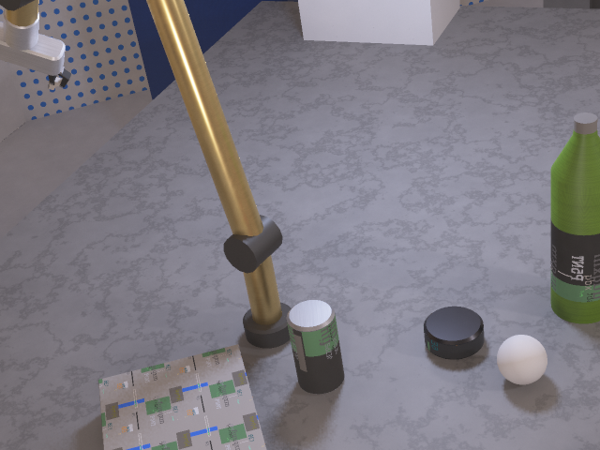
Distance, the bottle at (577, 225) to the ball at (521, 359)? Reply in plain English. -> 20 centimetres
Find the distance between the can at (454, 333) and the camera. Reply in plain English. -> Somewhere near 140 centimetres.
Find the depth of the bottle at (577, 225). Reply in plain English. -> 134 centimetres.
